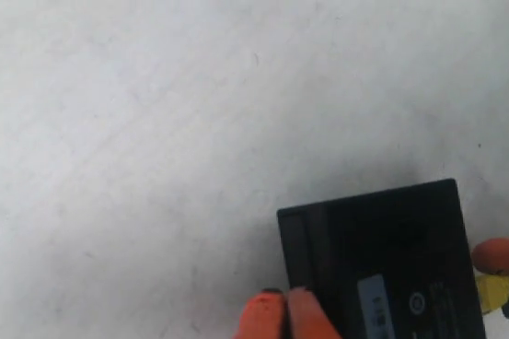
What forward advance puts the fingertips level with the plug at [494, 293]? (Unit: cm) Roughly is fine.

4 centimeters.

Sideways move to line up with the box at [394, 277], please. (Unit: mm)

Right: 30 millimeters.

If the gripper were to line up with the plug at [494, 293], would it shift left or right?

Right.

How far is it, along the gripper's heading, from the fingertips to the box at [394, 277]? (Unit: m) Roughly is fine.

0.01 meters.

